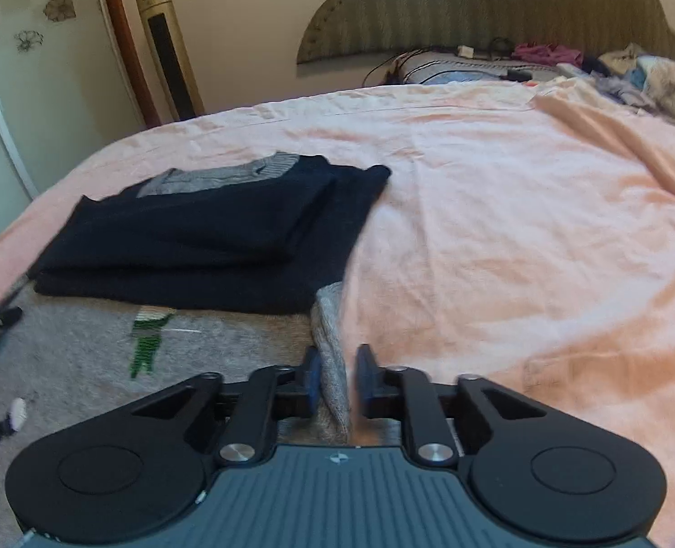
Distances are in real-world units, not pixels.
* **spatial distance the point at 125,432 to the point at 443,327:** 13.8 centimeters
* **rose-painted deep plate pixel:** Rose-painted deep plate not found
